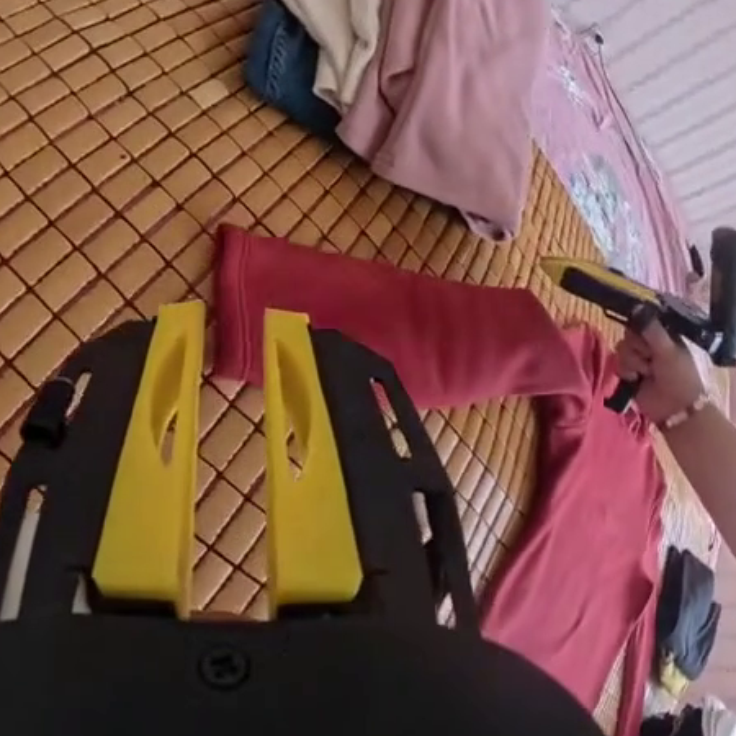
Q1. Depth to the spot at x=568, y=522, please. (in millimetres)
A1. 575 mm

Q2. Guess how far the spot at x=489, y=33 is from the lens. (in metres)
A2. 0.404 m

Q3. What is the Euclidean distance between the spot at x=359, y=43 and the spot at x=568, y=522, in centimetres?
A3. 59.2 cm

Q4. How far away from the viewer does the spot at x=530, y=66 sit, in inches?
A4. 17.9 in

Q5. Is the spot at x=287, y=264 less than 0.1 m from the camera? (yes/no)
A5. No

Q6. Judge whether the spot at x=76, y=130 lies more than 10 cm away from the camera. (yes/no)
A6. Yes

